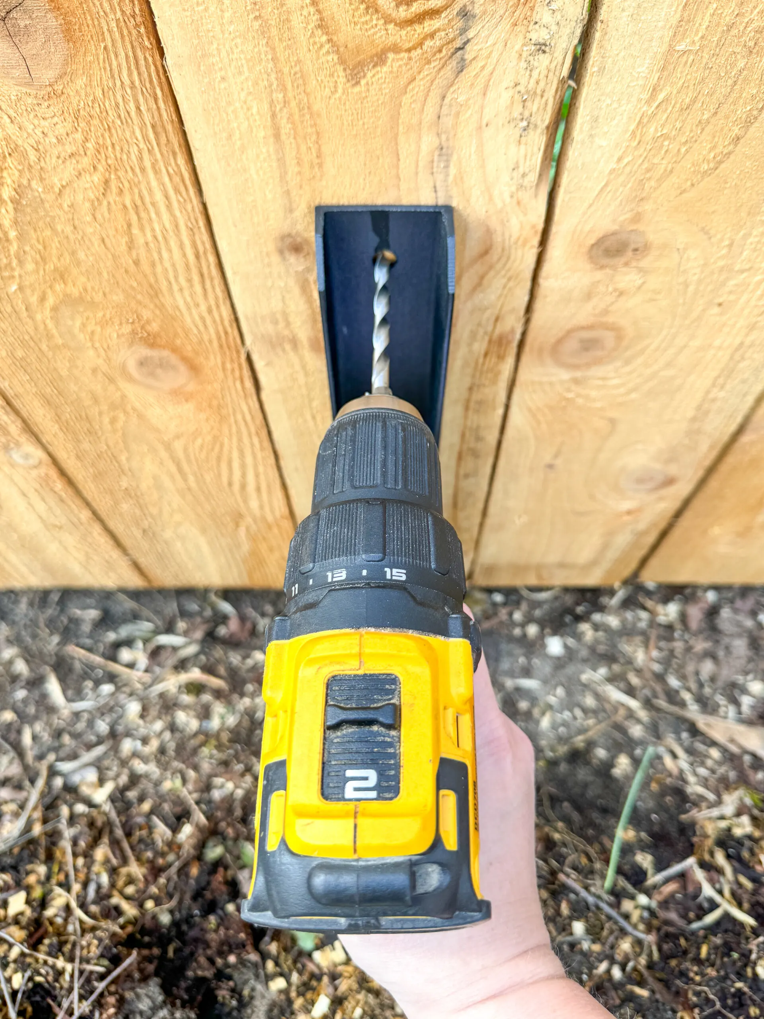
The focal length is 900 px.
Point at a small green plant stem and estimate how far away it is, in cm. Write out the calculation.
Position in the image: (626, 818)
Edges: (605, 894), (650, 746)
Span in the image = √((650 - 605)² + (894 - 746)²) = 155 px
Physical span ≈ 8.2 cm
Distance = focal length · physical span / span in the image = 900 · 8.2 / 155 = 47.6 cm
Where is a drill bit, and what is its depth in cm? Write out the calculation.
Position in the image: (381, 323)
Edges: (380, 392), (382, 251)
Span in the image = √((382 - 380)² + (392 - 251)²) = 141 px
Physical span ≈ 5.4 cm
Distance = focal length · physical span / span in the image = 900 · 5.4 / 141 = 34.5 cm
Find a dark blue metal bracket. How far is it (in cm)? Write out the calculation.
Position in the image: (406, 290)
Edges: (377, 207), (436, 437)
Span in the image = √((436 - 377)² + (437 - 207)²) = 237 px
Physical span ≈ 9.3 cm
Distance = focal length · physical span / span in the image = 900 · 9.3 / 237 = 35.3 cm
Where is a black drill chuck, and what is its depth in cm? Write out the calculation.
Position in the image: (376, 536)
Edges: (374, 628), (378, 408)
Span in the image = √((378 - 374)² + (628 - 408)²) = 220 px
Physical span ≈ 7.4 cm
Distance = focal length · physical span / span in the image = 900 · 7.4 / 220 = 30.3 cm
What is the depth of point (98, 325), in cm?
36.6
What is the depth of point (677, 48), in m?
0.28
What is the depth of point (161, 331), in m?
0.37
